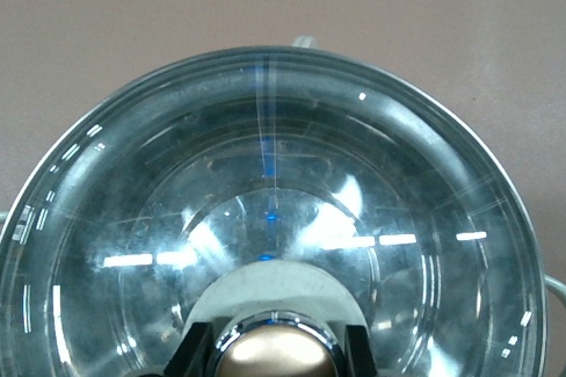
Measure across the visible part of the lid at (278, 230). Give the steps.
Real size ≈ 21.9 cm
Edge pixels: (5, 225), (533, 236)
Size in pixels = √((533 - 5)² + (236 - 225)²) = 528 px
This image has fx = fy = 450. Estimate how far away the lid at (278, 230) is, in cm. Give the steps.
Distance = focal length × real size / size in pixels = 450 × 21.9 / 528 = 18.7 cm
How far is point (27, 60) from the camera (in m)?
0.315
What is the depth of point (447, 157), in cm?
19.2
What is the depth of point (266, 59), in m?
0.188
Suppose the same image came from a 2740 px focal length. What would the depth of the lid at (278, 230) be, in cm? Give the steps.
Distance = focal length × real size / size in pixels = 2740 × 21.9 / 528 = 113.6 cm
